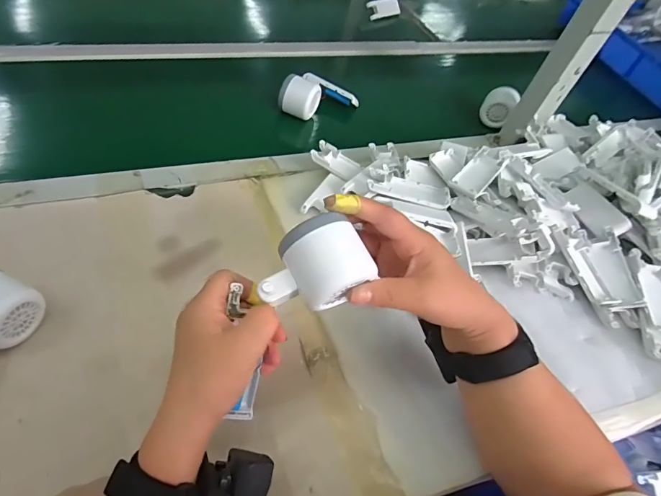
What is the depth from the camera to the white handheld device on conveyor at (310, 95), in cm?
67.2
